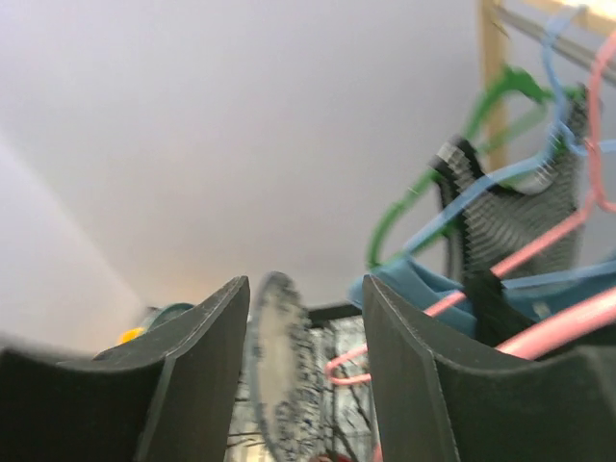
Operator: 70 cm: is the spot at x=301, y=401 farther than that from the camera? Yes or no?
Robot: No.
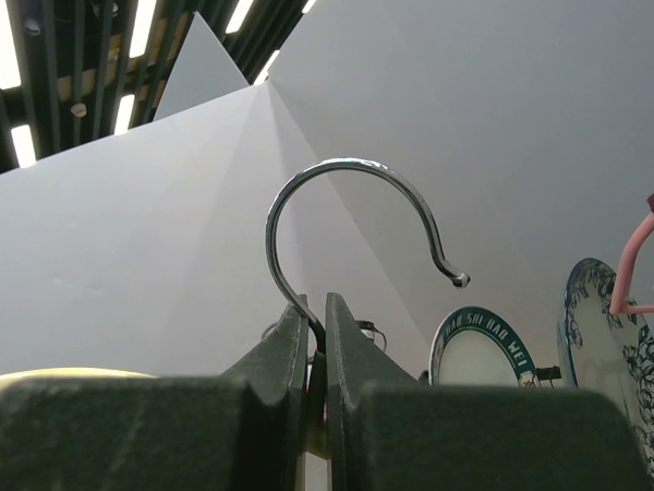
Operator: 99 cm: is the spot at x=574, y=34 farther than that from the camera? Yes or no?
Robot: No.
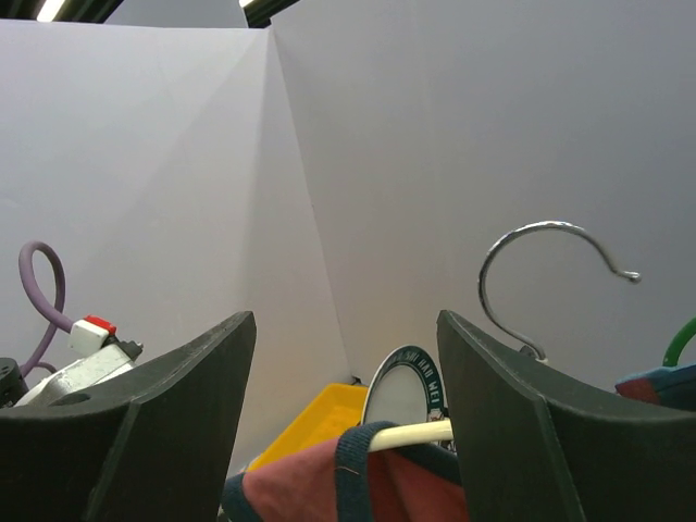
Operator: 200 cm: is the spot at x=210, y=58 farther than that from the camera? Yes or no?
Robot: No.
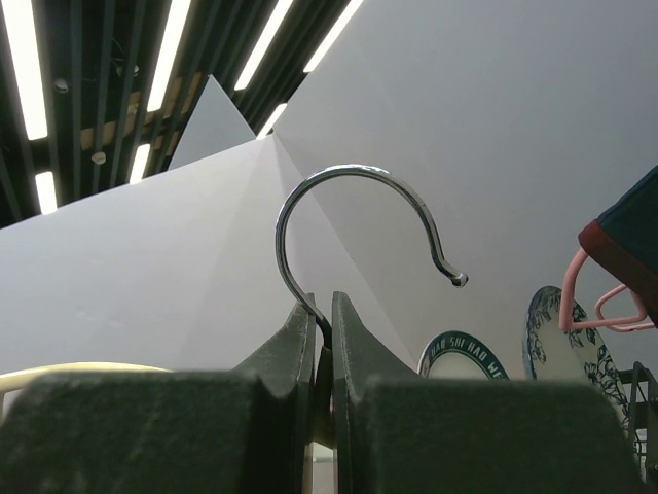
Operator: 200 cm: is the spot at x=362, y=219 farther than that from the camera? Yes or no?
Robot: No.
